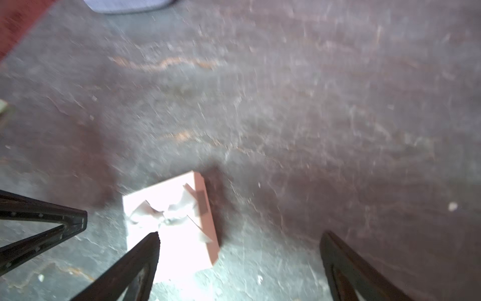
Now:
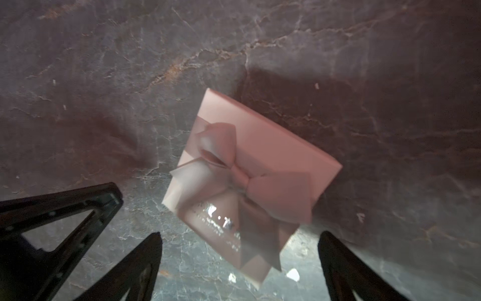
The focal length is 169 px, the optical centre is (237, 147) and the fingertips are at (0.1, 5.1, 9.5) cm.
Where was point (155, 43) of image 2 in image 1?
[179, 114]
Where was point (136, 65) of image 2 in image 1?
[160, 120]
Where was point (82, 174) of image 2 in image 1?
[74, 171]
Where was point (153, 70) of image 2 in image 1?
[170, 129]
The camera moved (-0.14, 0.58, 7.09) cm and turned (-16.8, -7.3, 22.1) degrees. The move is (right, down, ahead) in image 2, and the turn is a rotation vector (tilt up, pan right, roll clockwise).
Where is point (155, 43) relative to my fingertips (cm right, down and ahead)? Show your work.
In image 1: (179, 114)
Lens distortion: small
Corrected for the turn = (179, 114) rotated by (16.8, 7.3, -22.1) degrees = (180, 84)
Disparity in y = 84 - 43 = 41 px
Pixels from centre = 84 - 147 = -63 px
Depth = (focal length * move down - pixels from centre * move ahead) / disparity = (169 * 0.58 - (-63) * 7.09) / 41 = (98.02 - (-446.67)) / 41 = 544.69 / 41 = 13.3 cm
Right of the camera ~ -6.5 cm
Down from the camera ~ -7.7 cm
From the fingertips = (right, down, depth) - fingertips = (-6.5, -7.7, 13.3) - (0.1, 5.1, 9.5) = (-6.6, -12.8, 3.8) cm
Would closing now pinch that exact spot? no
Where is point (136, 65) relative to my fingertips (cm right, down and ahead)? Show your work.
In image 1: (160, 120)
Lens distortion: small, but non-square pixels can throw off triangulation
Depth by eye ~ 14.7 cm
Right of the camera ~ -8.8 cm
Down from the camera ~ -6.6 cm
From the fingertips = (right, down, depth) - fingertips = (-8.8, -6.6, 14.7) - (0.1, 5.1, 9.5) = (-8.9, -11.7, 5.2) cm
Would closing now pinch that exact spot? no
